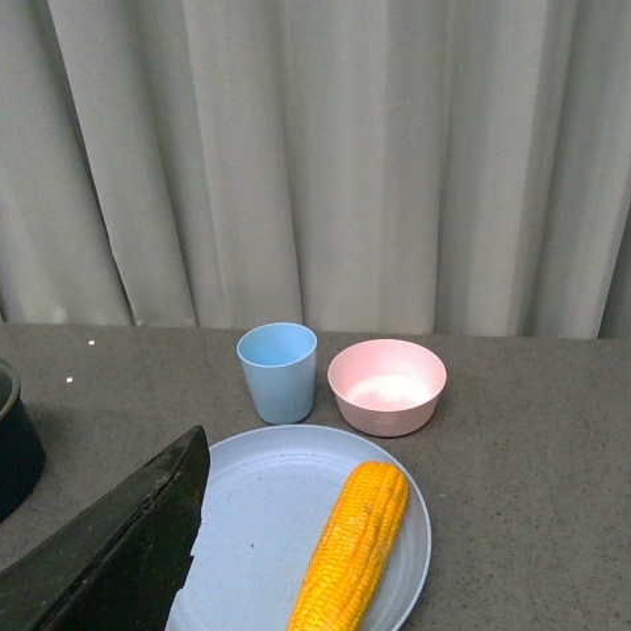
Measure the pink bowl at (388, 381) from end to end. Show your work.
Physical size ≈ 11.5 cm
Edge pixels: (331, 387), (443, 387)
Apparent size = 443 - 331 = 112 px
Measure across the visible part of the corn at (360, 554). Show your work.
Physical size ≈ 4.8 cm
Edge pixels: (320, 539), (385, 564)
Apparent size = √((385 - 320)² + (564 - 539)²) = 70 px
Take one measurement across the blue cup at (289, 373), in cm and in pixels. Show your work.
Physical size ≈ 6.7 cm
Edge pixels: (245, 373), (314, 373)
Apparent size = 314 - 245 = 69 px
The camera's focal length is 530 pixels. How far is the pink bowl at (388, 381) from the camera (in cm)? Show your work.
Distance from the camera = focal length · physical size / apparent size = 530 · 11.5 / 112 = 54.4 cm
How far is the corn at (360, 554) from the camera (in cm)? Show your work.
Distance from the camera = focal length · physical size / apparent size = 530 · 4.8 / 70 = 36.3 cm
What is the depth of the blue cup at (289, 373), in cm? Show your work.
Distance from the camera = focal length · physical size / apparent size = 530 · 6.7 / 69 = 51.5 cm
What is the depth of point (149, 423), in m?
0.54
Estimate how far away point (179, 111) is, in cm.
57.2
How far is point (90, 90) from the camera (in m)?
0.52
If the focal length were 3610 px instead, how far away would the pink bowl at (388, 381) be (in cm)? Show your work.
Distance from the camera = focal length · physical size / apparent size = 3610 · 11.5 / 112 = 370.7 cm
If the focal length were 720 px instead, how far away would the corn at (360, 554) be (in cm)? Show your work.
Distance from the camera = focal length · physical size / apparent size = 720 · 4.8 / 70 = 49.4 cm
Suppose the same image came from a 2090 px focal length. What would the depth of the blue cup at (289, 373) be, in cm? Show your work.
Distance from the camera = focal length · physical size / apparent size = 2090 · 6.7 / 69 = 202.9 cm
